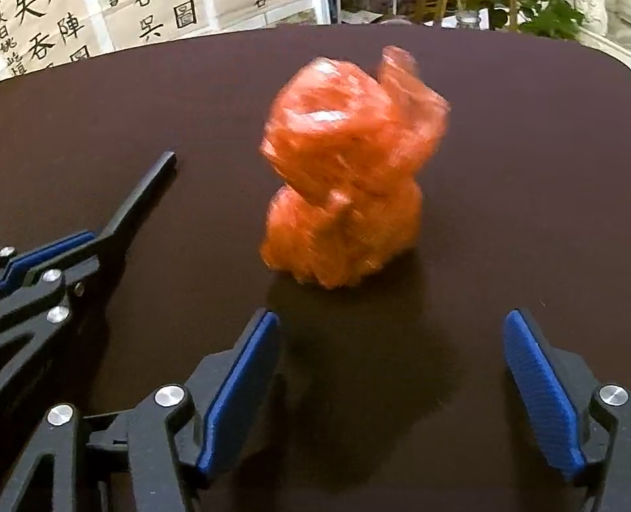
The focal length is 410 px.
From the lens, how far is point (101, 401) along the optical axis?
13.2cm

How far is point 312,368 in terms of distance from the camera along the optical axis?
13.1 centimetres

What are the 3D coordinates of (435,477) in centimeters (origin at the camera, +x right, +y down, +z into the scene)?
(3.2, 6.6, 10.3)

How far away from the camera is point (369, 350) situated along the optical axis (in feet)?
0.430

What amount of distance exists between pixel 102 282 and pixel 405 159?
13.9cm

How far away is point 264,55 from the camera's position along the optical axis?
26.5 cm

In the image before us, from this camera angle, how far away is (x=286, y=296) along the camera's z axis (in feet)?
0.486

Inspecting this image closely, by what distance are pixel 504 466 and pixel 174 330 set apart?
0.122 meters

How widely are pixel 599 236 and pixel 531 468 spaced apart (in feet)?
0.332

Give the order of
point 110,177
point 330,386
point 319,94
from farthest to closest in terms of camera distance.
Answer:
point 110,177
point 330,386
point 319,94

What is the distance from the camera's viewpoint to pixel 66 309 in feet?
0.355

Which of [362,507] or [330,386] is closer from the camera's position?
[362,507]

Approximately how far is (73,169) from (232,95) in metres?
0.114

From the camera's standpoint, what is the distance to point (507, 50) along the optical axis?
0.780 ft

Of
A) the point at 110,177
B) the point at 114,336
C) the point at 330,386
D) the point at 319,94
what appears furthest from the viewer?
the point at 110,177

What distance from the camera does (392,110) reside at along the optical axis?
0.337 feet

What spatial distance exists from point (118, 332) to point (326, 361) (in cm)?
8.5

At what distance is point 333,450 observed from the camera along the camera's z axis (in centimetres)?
11.4

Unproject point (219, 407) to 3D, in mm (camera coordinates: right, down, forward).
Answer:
(-21, 32, 80)

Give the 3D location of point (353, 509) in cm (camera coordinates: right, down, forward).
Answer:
(0.7, 7.4, 10.2)

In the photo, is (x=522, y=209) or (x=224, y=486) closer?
(x=224, y=486)

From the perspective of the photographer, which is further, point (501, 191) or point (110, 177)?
point (110, 177)
